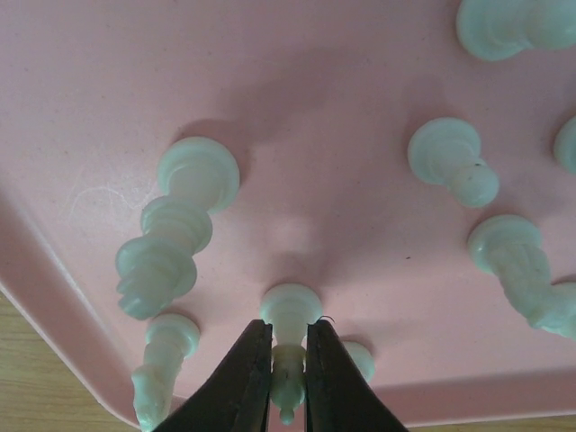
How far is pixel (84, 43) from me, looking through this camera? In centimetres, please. Estimated at 7.4cm.
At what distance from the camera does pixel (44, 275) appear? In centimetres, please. Around 10.4cm.
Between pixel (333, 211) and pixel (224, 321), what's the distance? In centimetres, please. approx 5.5cm
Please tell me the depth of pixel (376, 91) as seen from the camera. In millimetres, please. Roughly 77mm.
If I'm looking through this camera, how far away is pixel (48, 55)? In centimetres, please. It's roughly 7.6cm from the lens.
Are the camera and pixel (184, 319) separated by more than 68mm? yes
